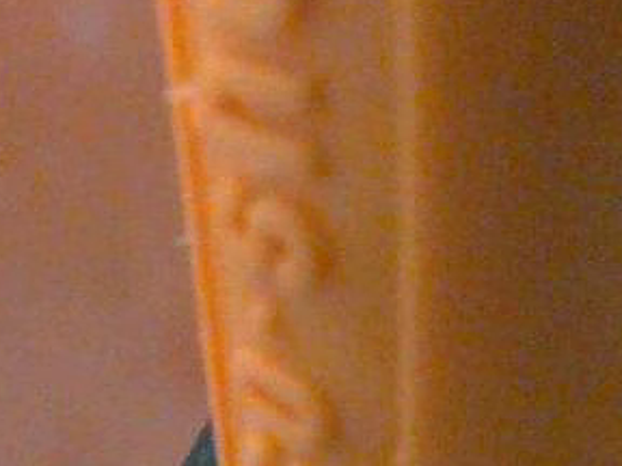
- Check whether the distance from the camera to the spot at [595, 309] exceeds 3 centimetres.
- yes
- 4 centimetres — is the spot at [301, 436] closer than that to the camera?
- no
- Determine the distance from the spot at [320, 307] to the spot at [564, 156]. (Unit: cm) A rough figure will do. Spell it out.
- two centimetres
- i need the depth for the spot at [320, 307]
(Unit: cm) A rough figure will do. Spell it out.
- six centimetres
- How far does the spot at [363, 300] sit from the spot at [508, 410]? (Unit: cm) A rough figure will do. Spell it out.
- one centimetre
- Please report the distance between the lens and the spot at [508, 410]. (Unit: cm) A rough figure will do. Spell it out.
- five centimetres
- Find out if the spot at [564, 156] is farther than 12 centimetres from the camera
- no
